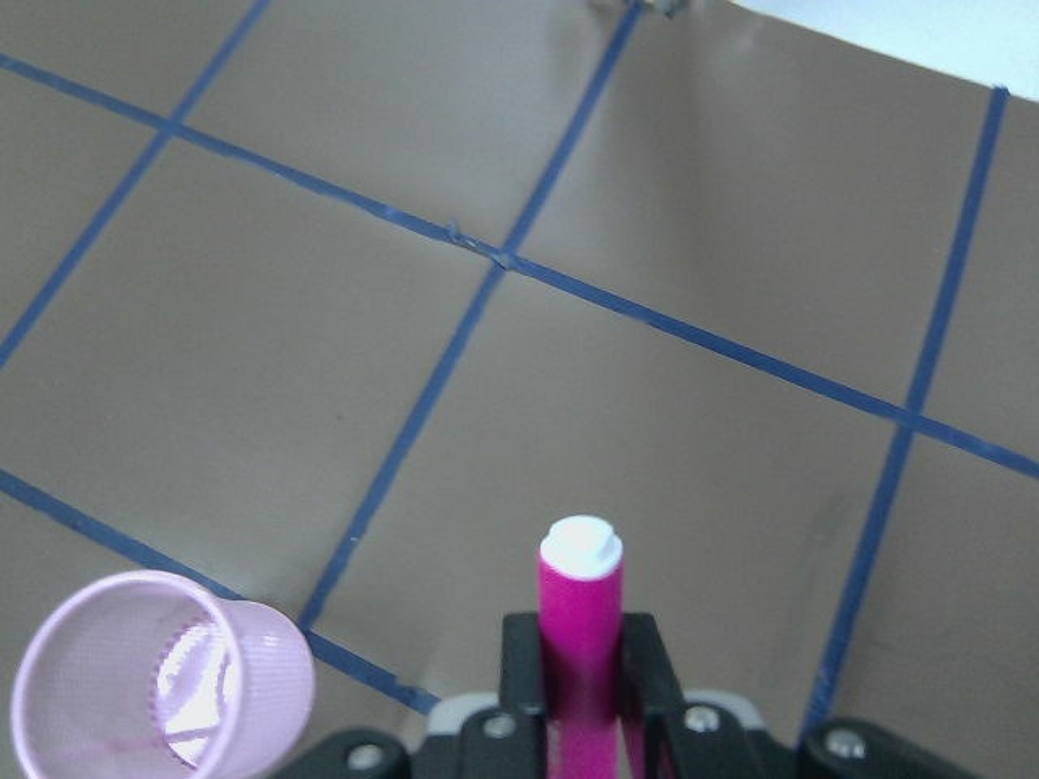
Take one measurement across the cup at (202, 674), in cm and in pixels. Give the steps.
Real size ~ 12.1 cm
Edge pixels: (18, 674), (314, 674)
Size in the image = 314 - 18 = 296 px
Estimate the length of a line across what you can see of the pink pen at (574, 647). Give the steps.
Real size ~ 1.4 cm
Edge pixels: (543, 647), (617, 647)
Size in the image = 617 - 543 = 74 px
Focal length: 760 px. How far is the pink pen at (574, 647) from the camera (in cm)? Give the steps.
Depth = focal length * real size / size in the image = 760 * 1.4 / 74 = 14.4 cm
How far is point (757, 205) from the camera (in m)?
0.459
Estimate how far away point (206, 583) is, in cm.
39.4
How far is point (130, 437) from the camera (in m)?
0.425
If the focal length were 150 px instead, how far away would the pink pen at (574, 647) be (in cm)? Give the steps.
Depth = focal length * real size / size in the image = 150 * 1.4 / 74 = 2.8 cm
